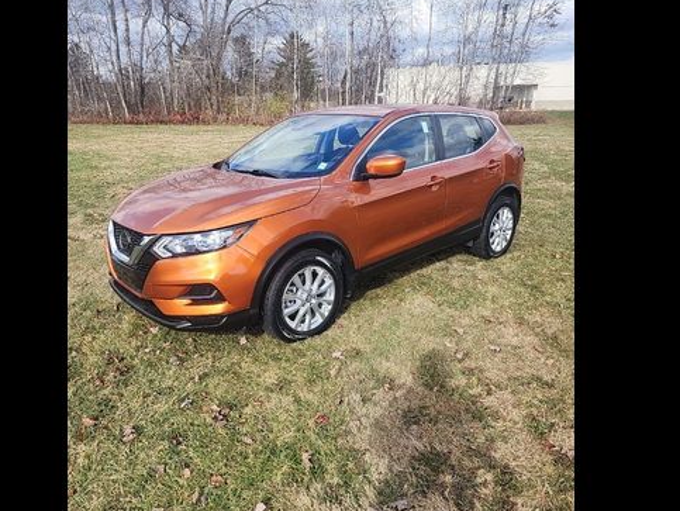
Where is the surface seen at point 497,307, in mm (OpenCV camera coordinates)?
(1450, 482, 4019)

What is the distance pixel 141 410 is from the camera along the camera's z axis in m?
2.61

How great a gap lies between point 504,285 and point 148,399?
3.47 meters

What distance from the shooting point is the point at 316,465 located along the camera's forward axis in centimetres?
223

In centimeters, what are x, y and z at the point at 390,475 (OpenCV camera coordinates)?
(26, 113, 218)

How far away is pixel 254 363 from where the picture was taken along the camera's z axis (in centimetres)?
302

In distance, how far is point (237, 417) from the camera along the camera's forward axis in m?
2.56

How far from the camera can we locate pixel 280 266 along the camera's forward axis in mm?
3003

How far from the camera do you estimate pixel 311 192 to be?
10.3ft

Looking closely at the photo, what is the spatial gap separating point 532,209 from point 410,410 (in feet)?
19.9

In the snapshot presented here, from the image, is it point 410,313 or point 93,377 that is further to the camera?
point 410,313

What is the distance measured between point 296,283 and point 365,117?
1674 mm

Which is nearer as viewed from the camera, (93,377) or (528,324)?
(93,377)

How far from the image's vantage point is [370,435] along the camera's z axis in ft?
8.03

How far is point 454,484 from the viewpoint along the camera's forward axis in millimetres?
2134

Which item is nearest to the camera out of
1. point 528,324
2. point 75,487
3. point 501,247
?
point 75,487

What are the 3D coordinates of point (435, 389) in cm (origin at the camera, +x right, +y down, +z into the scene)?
(63, 88, 284)

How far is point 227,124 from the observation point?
23.0m

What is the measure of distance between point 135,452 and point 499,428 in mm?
2071

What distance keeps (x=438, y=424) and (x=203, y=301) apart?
1649mm

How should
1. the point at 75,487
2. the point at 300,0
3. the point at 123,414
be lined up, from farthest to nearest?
the point at 300,0
the point at 123,414
the point at 75,487

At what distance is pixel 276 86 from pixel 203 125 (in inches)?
302

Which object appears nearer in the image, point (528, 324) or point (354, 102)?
point (528, 324)
